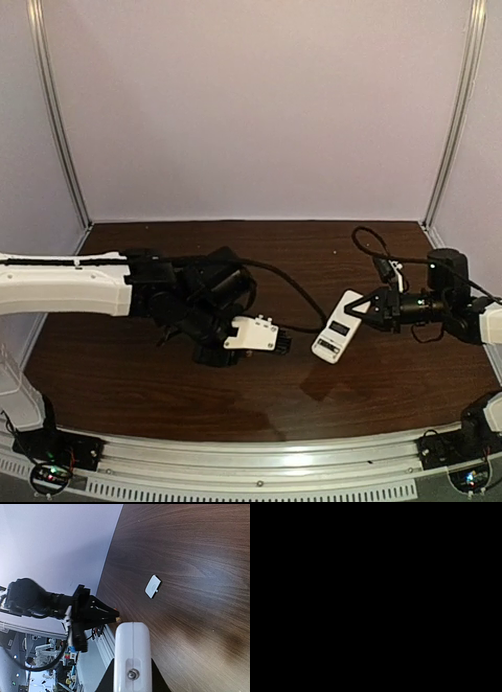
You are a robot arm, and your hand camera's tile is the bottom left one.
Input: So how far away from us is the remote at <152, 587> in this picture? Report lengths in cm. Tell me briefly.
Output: Depth: 35.5 centimeters.
